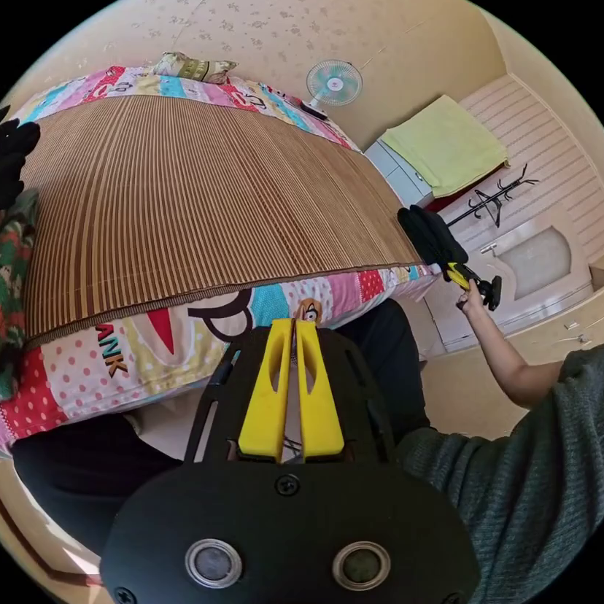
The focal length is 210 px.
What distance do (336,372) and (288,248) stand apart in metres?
0.27

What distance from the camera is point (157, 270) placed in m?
0.20

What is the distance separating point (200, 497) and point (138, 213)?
0.994 feet

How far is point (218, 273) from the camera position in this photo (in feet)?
0.78

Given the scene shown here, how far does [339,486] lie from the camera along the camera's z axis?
0.04m

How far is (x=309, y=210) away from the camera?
0.42 metres

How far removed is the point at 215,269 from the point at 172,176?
0.20 meters

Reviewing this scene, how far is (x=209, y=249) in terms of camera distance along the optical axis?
9.71 inches

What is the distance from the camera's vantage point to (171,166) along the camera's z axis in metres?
0.27

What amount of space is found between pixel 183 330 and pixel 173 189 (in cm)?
22.2

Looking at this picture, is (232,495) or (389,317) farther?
(389,317)

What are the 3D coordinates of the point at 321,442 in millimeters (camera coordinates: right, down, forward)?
(7, 46, 58)

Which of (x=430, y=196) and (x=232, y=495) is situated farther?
(x=430, y=196)

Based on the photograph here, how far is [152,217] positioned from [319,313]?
0.907ft

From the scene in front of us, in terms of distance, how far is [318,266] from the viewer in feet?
1.15

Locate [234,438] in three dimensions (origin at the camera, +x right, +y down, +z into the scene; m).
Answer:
(-0.023, 0.045, 0.057)

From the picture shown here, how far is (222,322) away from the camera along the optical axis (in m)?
0.22

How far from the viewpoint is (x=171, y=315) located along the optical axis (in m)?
0.19

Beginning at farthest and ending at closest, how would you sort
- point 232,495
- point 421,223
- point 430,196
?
point 430,196
point 421,223
point 232,495

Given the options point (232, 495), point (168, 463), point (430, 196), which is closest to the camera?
point (232, 495)

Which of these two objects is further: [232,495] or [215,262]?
[215,262]

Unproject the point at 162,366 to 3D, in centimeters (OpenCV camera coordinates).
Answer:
(-14.2, 6.2, 17.4)
